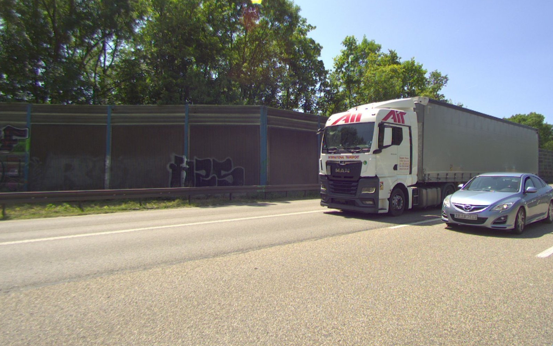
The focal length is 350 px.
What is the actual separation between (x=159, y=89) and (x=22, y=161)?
760 cm

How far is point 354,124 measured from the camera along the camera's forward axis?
11270mm

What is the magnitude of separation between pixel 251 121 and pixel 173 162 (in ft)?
15.1

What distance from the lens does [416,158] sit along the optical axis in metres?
11.8

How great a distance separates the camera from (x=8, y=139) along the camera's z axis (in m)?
18.3

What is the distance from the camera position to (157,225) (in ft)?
30.5

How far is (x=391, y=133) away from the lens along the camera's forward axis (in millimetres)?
10463

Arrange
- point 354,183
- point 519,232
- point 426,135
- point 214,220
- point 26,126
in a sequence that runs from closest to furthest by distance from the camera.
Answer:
point 519,232
point 214,220
point 354,183
point 426,135
point 26,126

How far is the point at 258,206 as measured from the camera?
1418cm

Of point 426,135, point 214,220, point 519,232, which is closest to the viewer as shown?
point 519,232

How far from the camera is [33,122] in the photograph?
18.4 meters

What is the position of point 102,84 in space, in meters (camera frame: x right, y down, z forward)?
(-12.43, -6.08, 25.21)

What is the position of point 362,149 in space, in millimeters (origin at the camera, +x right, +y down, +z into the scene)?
(2751, -704, 10831)

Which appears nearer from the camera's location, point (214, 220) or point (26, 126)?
point (214, 220)

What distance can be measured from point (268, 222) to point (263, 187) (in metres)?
6.94

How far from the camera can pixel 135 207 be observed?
12928mm

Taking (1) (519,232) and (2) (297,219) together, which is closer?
(1) (519,232)

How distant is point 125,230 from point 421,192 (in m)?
9.62

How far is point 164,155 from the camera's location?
1843 cm

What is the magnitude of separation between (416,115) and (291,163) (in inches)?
354

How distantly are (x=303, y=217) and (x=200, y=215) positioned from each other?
10.8ft

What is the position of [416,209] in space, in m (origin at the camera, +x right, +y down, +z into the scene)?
(5.33, 1.33, 12.94)
